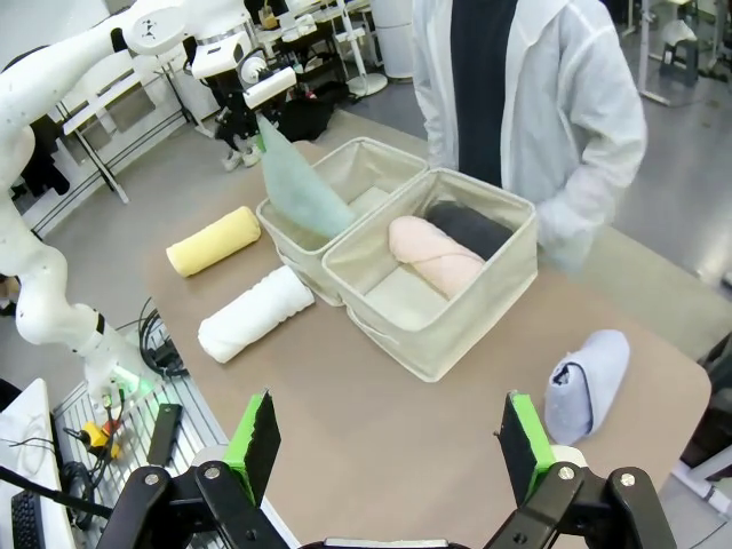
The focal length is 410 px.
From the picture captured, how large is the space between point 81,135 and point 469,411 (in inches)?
158.41

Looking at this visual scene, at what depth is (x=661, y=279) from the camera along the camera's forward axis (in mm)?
1563

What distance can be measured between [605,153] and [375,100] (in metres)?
2.81

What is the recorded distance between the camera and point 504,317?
0.65 m

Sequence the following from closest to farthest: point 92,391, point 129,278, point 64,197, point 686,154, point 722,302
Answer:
point 92,391, point 722,302, point 686,154, point 129,278, point 64,197

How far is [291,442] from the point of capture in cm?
60.6

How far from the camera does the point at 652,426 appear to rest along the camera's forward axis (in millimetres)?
471

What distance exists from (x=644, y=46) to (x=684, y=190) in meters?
1.26

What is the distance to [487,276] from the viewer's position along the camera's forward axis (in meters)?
0.55

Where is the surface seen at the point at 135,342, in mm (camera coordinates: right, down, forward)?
(-623, 155, 992)

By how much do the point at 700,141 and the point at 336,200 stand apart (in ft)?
8.88

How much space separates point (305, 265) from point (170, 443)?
51.8 centimetres

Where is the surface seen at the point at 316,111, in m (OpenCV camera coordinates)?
(-0.385, -1.305, 2.934)

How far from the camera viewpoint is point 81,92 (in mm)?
3078

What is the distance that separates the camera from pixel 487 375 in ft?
1.95

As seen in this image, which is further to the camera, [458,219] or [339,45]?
[339,45]

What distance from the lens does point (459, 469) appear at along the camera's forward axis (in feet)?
1.71

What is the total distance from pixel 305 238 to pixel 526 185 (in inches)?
16.52

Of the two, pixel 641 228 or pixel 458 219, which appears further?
pixel 641 228

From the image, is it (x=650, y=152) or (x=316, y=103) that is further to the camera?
(x=316, y=103)

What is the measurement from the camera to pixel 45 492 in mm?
451

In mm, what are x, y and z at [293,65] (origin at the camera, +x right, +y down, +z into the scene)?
(-550, -1628, 2766)

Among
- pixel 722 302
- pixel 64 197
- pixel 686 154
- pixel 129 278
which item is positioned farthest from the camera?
pixel 64 197
